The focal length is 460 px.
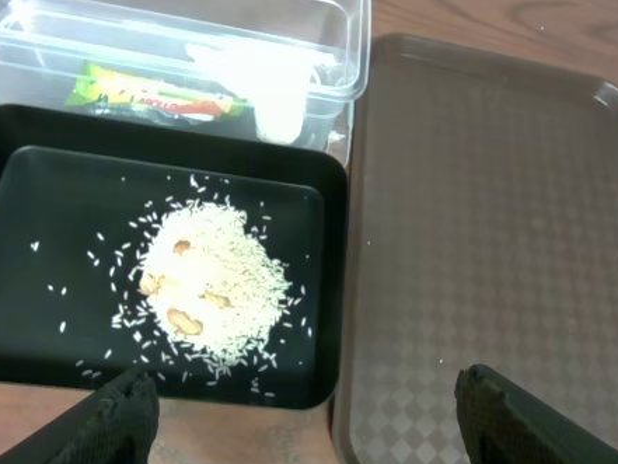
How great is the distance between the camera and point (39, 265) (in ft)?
1.035

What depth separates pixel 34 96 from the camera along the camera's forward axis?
0.336 meters

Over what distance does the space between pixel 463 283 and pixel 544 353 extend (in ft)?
0.268

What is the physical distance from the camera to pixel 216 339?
0.316 m

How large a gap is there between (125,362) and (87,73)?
0.199m

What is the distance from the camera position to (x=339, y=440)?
0.305 meters

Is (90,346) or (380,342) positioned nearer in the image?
(90,346)

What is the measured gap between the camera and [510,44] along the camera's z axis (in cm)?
49.0

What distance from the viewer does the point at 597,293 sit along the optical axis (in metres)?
0.388

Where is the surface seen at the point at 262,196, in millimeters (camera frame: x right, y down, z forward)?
(-37, -28, 366)

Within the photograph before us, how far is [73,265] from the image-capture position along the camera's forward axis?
31.9 centimetres

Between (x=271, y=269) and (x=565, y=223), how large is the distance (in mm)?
270

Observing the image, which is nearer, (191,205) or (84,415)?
(84,415)

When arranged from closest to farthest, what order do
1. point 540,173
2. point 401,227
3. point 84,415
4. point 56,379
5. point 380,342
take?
point 84,415, point 56,379, point 380,342, point 401,227, point 540,173

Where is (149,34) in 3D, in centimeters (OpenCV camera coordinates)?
(-14.3, -17.7, 40.3)

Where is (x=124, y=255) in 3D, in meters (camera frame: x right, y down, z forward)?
(-0.134, 0.017, 0.328)

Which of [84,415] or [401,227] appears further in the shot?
[401,227]

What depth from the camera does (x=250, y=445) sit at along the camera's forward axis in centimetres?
29.8

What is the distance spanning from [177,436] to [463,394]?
25.1 centimetres

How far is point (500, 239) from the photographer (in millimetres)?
392

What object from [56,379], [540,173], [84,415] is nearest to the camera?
[84,415]

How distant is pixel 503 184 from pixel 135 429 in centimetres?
39.9

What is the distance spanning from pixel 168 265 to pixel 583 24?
1.753ft
